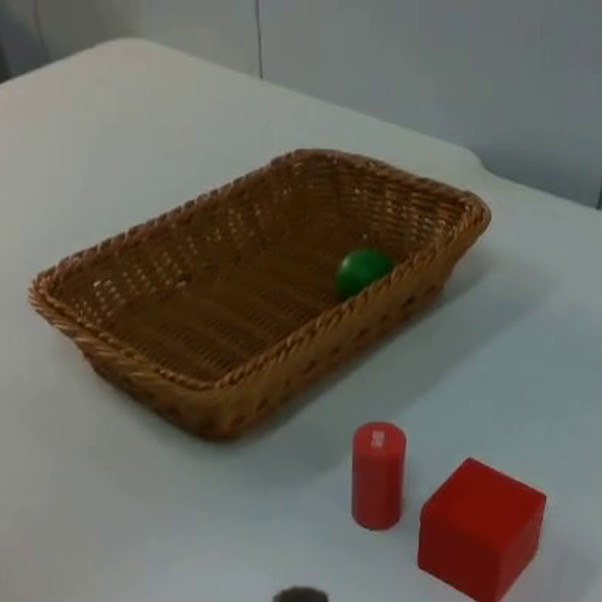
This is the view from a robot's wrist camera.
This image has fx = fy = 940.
When resizing the outline of the cylinder near 377,477 to match the basket near 213,390, would a scale factor above 1 be an error?
a. yes
b. no

b

If the ball were packed so it is in the same image column as the cube near 483,529, would that mean pushing it right?
a. yes
b. no

a

From the camera's view, which of right or left makes the statement 'the ball lies to the ___ of the cube near 483,529' untrue?
a. right
b. left

a

In a coordinate system for this image where y increases upward, would the cylinder near 377,477 get a lower y value than the ball?
a. yes
b. no

a

